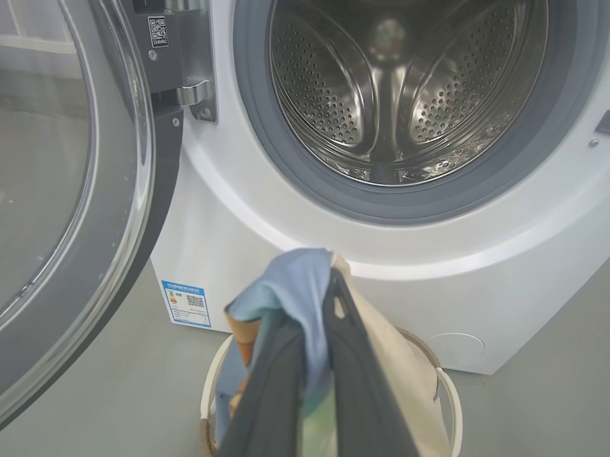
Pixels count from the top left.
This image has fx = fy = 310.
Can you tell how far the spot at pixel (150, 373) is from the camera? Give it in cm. 49.0 cm
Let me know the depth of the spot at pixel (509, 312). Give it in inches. 16.2 in
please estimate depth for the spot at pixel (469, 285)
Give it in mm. 392 mm
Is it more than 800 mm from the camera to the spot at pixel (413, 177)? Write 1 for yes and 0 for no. 0
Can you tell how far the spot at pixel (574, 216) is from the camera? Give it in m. 0.311 m
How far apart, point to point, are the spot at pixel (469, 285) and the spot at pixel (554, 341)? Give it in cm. 40.4 cm
